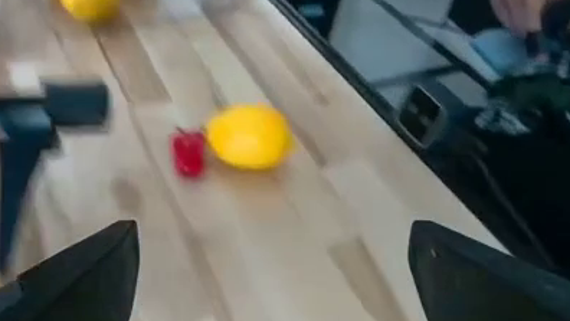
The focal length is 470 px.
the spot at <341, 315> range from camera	300mm
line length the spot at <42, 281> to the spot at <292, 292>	249mm
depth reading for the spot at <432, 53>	2223mm
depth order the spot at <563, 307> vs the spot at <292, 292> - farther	the spot at <292, 292>
